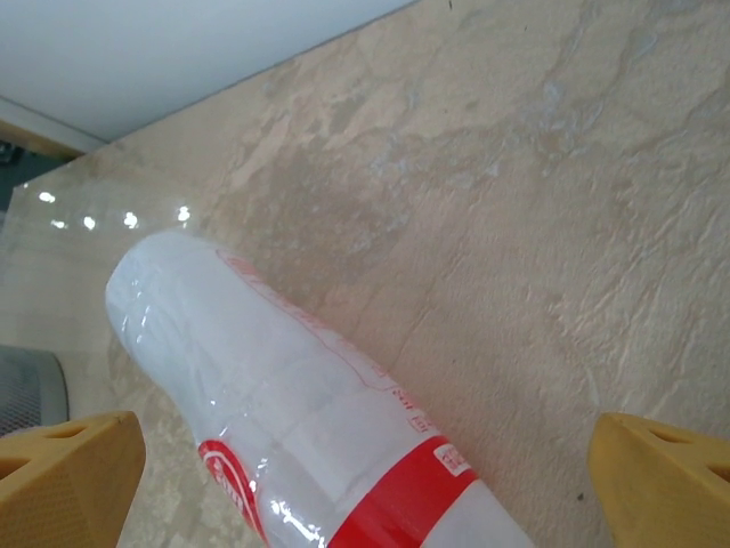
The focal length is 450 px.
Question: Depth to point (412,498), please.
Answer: Maybe 9.7 cm.

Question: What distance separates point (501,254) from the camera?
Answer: 13.6 cm, roughly.

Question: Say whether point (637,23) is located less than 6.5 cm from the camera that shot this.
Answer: nope

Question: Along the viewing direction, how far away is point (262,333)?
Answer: 13.1 cm from the camera.

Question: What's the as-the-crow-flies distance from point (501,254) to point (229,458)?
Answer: It's about 9.5 cm.

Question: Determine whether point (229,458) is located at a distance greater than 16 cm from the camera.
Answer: nope

